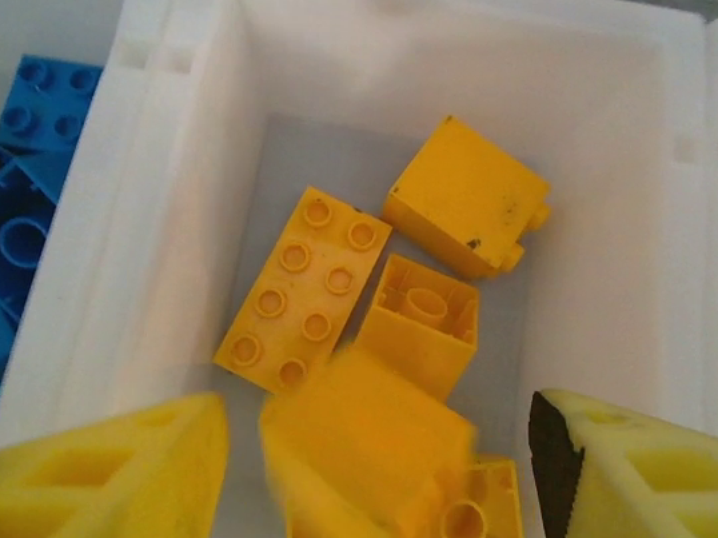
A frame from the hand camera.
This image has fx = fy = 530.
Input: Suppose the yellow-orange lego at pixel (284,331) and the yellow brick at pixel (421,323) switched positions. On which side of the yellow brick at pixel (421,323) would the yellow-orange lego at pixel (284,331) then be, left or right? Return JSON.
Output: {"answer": "right"}
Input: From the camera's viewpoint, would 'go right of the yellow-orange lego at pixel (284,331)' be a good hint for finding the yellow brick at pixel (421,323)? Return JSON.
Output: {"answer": "yes"}
